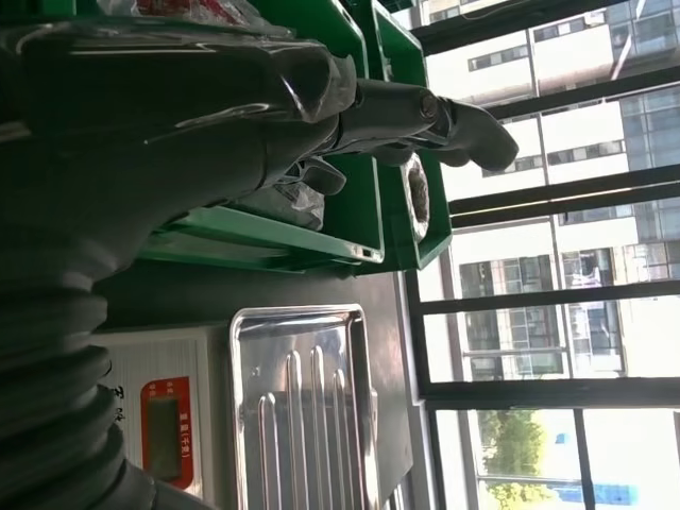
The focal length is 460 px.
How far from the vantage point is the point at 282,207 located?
373 mm

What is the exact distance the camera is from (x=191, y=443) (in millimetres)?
269

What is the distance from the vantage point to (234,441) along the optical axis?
28.2cm

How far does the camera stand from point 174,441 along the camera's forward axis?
0.264 metres

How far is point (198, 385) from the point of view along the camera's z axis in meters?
0.277

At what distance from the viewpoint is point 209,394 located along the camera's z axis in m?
0.280

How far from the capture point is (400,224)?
0.552m
